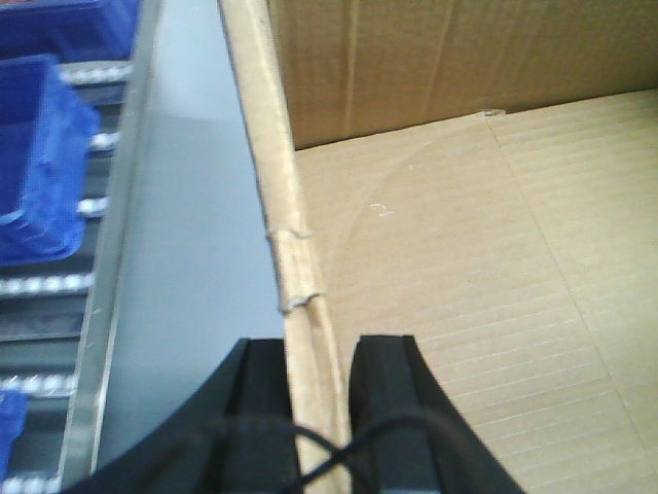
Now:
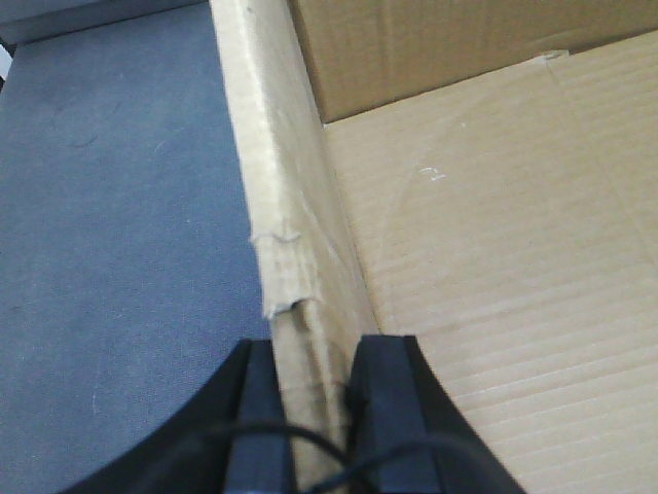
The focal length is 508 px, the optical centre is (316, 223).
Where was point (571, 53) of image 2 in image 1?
[507, 112]
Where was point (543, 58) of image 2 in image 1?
[483, 114]
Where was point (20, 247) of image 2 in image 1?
out of view
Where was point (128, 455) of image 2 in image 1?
on the gripper
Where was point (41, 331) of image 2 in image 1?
out of view
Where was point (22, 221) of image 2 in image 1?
out of view
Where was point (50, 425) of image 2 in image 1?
out of view
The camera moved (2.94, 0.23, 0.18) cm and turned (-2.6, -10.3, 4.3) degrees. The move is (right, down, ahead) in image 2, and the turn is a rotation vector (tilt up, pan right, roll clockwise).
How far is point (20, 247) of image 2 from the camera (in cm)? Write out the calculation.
Same point in image 1: out of view, so can't triangulate
Depth by eye ≈ 54.6 cm
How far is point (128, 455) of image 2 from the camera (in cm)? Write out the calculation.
Same point in image 1: it moves with the camera, so can't triangulate
Depth by eye ≈ 7.0 cm
